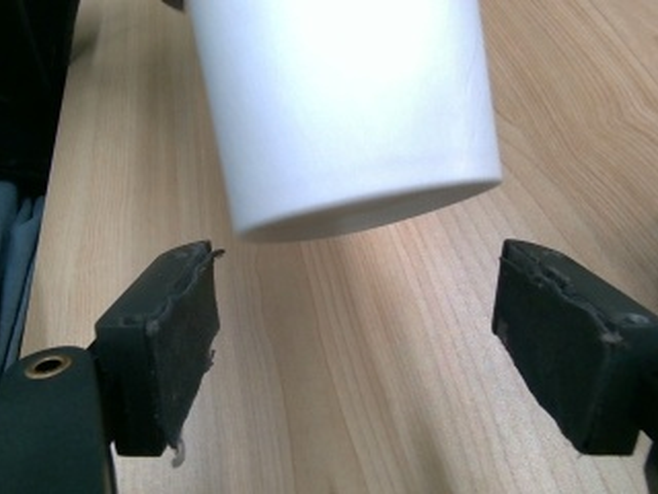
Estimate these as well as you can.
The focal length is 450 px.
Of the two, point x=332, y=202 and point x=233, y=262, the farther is point x=233, y=262.
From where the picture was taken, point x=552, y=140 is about 21.7 cm away.
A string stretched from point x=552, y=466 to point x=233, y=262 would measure 14.8 cm.
